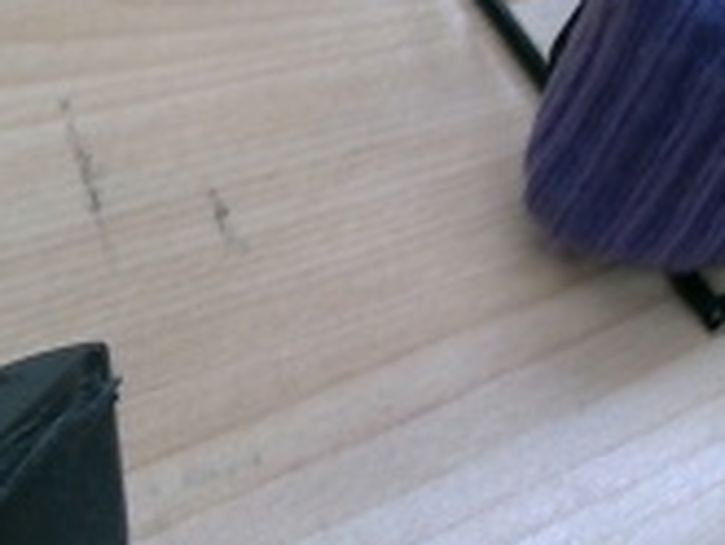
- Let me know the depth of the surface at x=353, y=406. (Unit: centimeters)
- 16.2 cm
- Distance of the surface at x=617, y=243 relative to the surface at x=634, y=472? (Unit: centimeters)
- 3.9 cm
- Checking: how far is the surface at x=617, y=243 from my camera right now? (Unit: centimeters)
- 16.0 cm
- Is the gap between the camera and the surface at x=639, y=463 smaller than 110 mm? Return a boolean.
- false
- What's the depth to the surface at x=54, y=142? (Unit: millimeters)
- 193 mm
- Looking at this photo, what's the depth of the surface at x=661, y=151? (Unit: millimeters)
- 143 mm
